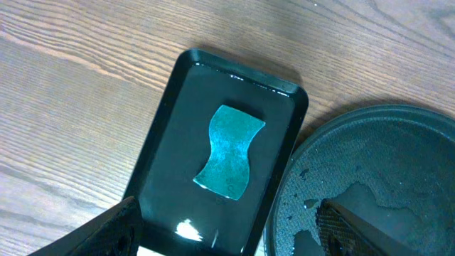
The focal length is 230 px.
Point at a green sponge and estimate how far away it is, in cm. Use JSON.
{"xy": [234, 127], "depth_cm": 31.6}
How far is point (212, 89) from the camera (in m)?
0.350
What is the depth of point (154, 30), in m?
0.360
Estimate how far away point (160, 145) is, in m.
0.344
